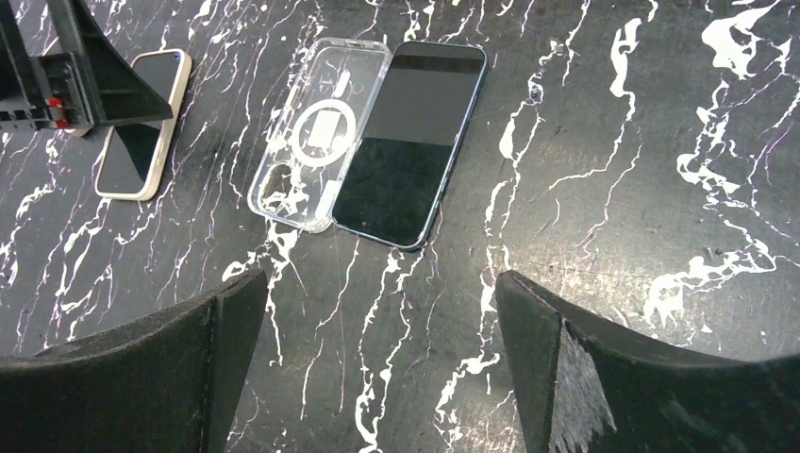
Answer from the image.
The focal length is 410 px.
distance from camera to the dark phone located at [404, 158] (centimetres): 27.5
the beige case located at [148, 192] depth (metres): 0.368
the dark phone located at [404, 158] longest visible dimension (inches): 5.8
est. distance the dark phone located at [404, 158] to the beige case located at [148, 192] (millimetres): 249
